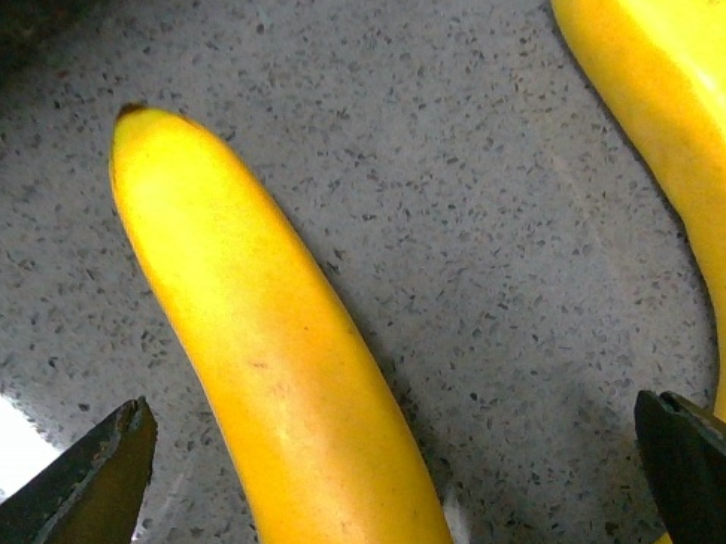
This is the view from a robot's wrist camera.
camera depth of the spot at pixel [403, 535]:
4 inches
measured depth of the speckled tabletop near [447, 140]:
7 inches
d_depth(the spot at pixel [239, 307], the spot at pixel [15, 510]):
2 inches
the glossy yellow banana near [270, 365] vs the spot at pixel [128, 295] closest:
The glossy yellow banana near [270, 365]
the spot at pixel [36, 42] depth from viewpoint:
7 inches
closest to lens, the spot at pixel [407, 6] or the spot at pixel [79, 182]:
The spot at pixel [79, 182]
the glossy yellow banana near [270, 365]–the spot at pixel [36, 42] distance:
5 inches
